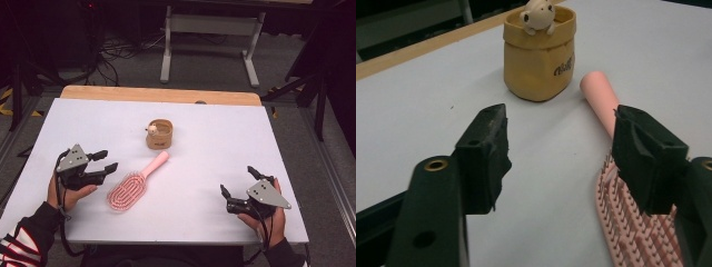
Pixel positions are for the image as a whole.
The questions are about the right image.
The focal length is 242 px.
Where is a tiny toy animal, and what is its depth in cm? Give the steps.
Pixel: (537, 13)
Opposite edges: (519, 17), (553, 17)
Apparent span = 553 - 519 = 34 px
Real span ~ 2.9 cm
Distance = focal length * real span / apparent span = 242 * 2.9 / 34 = 20.6 cm
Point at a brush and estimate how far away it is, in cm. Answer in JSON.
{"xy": [620, 195], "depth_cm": 16.9}
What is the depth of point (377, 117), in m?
0.254
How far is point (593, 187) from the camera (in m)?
0.185
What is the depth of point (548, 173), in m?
0.195
